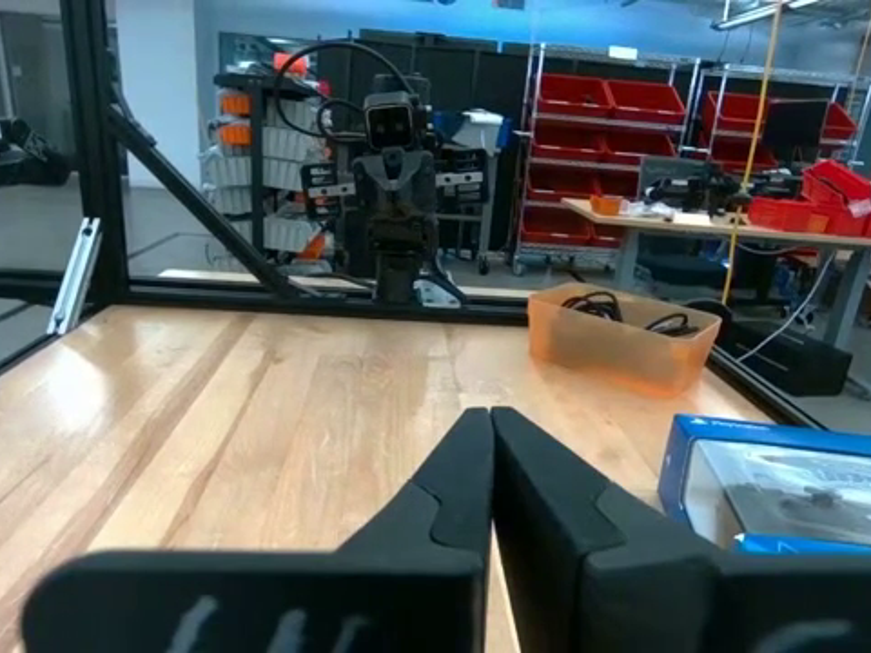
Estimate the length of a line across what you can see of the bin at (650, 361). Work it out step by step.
Real span: about 19.1 cm
Edge pixels: (528, 316), (704, 360)
Span in the image = sqrt((704 - 528)^2 + (360 - 316)^2) = 181 px
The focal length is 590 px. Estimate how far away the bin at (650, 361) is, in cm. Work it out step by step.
Depth = focal length * real span / span in the image = 590 * 19.1 / 181 = 62.3 cm
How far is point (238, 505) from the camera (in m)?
0.376
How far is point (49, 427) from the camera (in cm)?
44.8
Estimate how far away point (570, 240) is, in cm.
442.5
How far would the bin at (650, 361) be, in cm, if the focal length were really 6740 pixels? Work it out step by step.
Depth = focal length * real span / span in the image = 6740 * 19.1 / 181 = 711.2 cm
